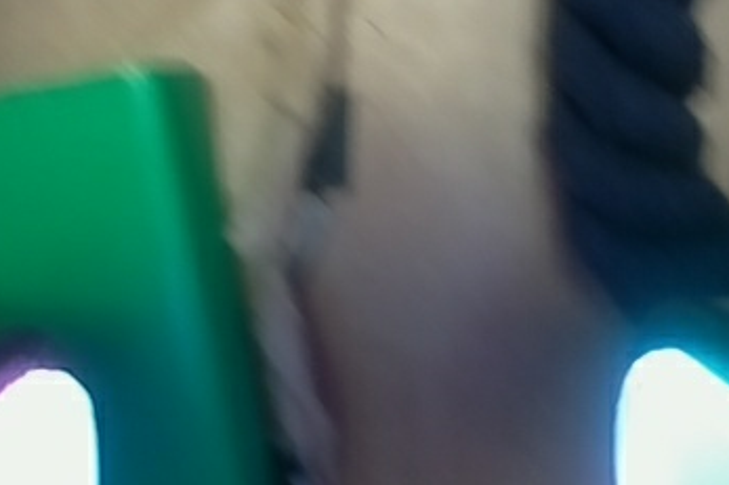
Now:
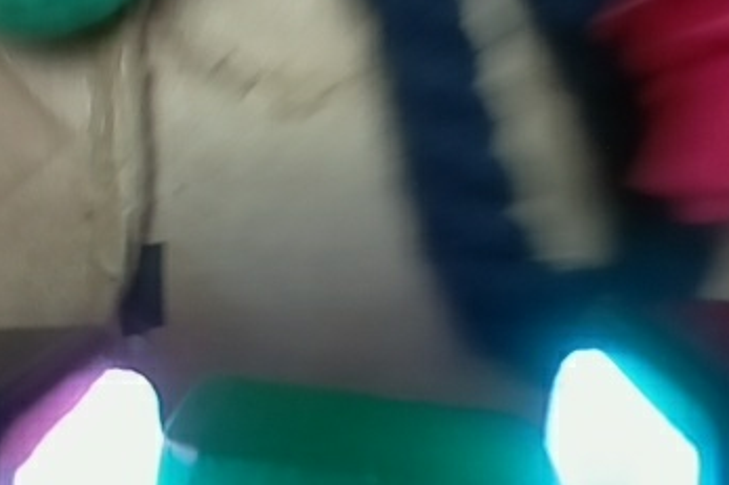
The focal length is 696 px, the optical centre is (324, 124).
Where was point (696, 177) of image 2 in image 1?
moved
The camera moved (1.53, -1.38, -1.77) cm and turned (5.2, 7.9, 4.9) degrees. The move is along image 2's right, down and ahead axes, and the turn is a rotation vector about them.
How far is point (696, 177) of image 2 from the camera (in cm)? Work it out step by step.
Same point in image 1: it moved, so can't triangulate
Estimated depth: about 7.1 cm
